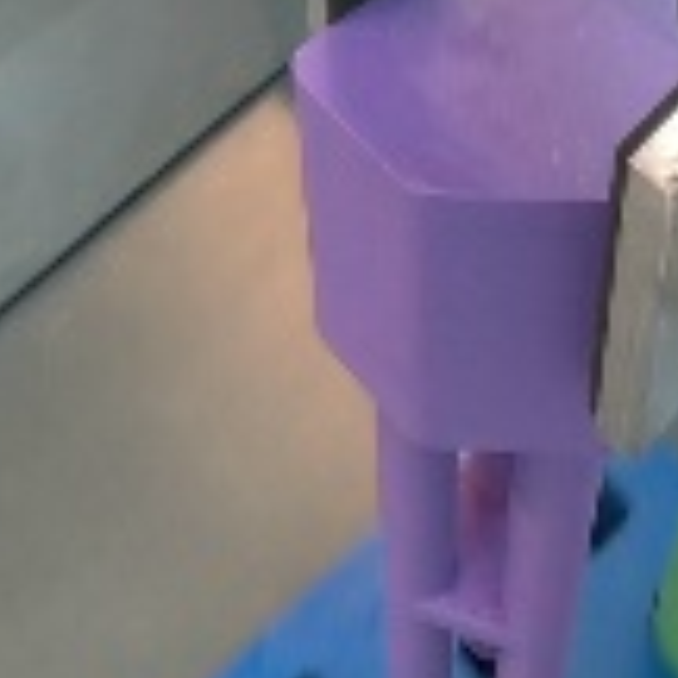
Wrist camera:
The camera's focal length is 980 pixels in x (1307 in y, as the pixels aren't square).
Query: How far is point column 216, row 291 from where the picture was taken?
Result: around 55.9 cm
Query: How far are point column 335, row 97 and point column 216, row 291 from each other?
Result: around 42.2 cm
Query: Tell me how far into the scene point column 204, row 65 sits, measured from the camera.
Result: around 61.4 cm
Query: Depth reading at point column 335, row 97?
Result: around 14.2 cm
